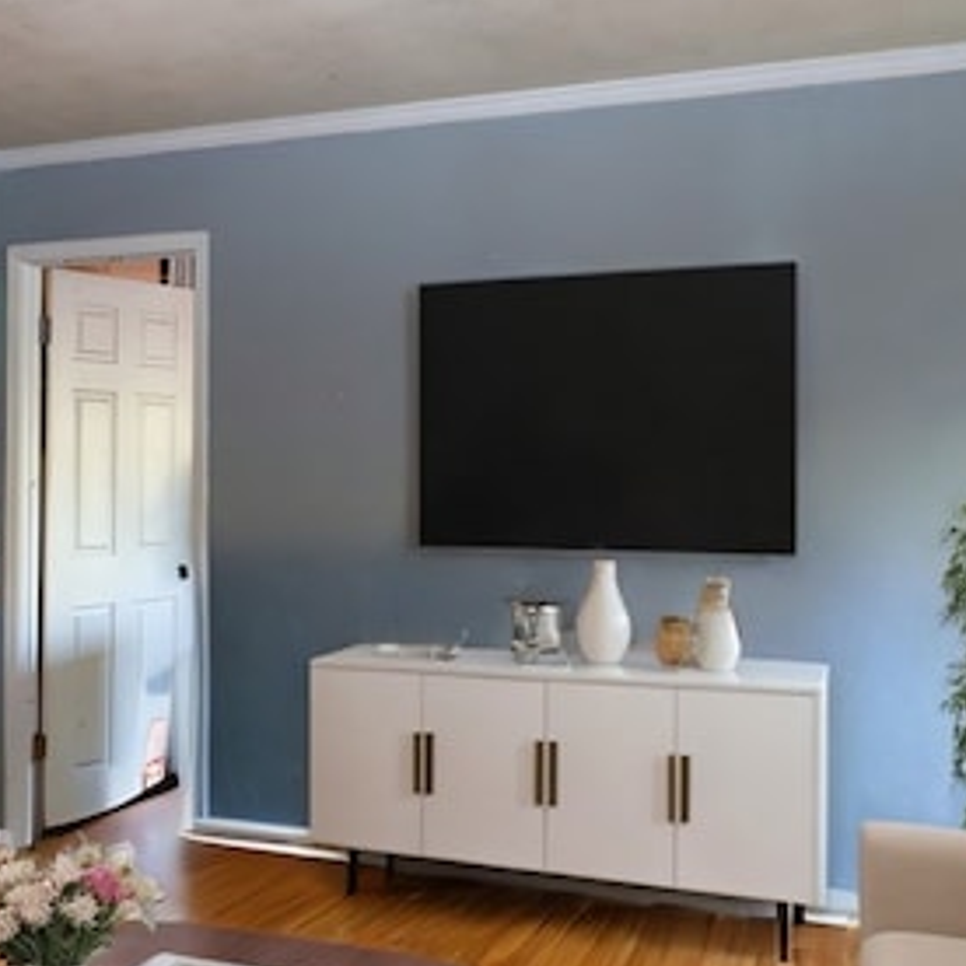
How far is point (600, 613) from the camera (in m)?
4.27
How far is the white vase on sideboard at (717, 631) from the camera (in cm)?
408.8
